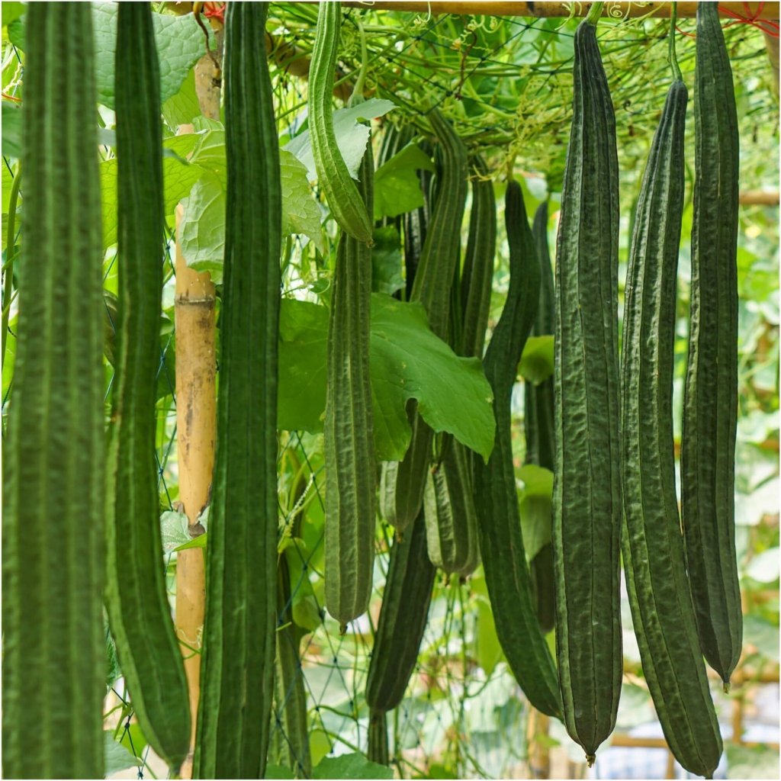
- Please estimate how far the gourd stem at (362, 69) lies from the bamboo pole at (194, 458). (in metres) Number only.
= 0.39
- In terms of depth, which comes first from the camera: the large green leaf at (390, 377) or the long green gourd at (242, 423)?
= long green gourd
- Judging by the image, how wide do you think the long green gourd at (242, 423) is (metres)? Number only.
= 0.04
